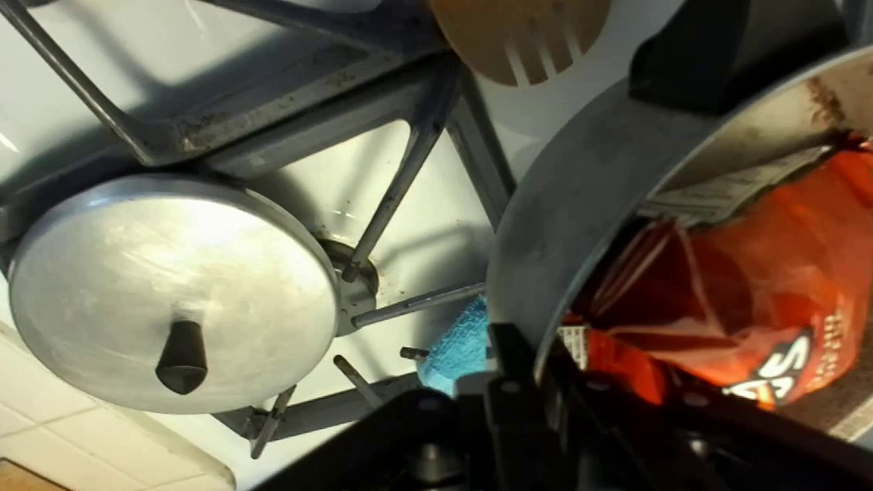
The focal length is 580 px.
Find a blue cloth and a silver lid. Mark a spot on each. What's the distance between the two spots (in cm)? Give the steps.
Blue cloth: at (463, 345), depth ~ 30.8 cm
Silver lid: at (144, 294), depth ~ 26.7 cm
Difference in the image plane ~ 15.1 cm
Depth difference = 30.8 - 26.7 = 4.1 cm
Straight-line distance = sqrt(difference in the image plane**2 + depth difference**2) = sqrt(15.1**2 + 4.1**2) = 15.6 cm
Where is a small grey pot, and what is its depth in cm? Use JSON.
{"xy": [574, 207], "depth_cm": 14.0}
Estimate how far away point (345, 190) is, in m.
0.316
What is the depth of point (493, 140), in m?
0.267
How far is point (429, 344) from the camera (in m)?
0.395
